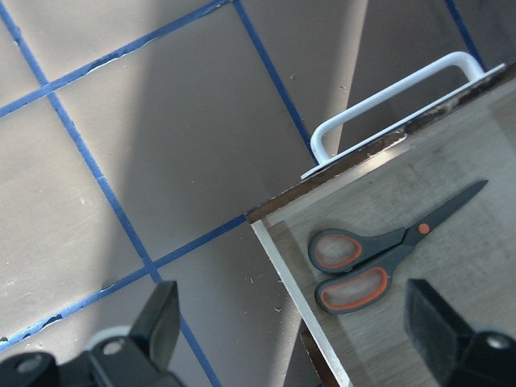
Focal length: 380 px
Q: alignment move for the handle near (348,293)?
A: Right 64 mm; down 96 mm
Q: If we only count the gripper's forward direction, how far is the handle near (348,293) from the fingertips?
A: About 181 mm
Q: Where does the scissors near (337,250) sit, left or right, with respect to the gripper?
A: Right
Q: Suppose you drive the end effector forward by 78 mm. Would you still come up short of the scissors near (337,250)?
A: Yes
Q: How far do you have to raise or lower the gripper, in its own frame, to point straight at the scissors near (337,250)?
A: Down 57 mm
